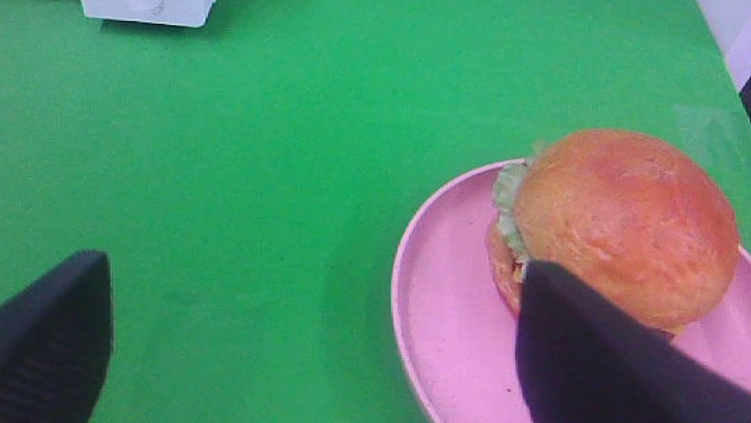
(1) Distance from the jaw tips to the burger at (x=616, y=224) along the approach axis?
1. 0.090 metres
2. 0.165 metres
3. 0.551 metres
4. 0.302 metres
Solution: 2. 0.165 metres
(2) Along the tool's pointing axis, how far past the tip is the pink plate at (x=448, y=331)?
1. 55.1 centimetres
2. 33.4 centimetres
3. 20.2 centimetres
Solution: 3. 20.2 centimetres
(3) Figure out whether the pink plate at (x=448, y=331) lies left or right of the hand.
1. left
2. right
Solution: 2. right
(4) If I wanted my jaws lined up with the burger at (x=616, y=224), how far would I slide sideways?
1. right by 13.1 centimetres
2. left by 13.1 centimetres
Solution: 1. right by 13.1 centimetres
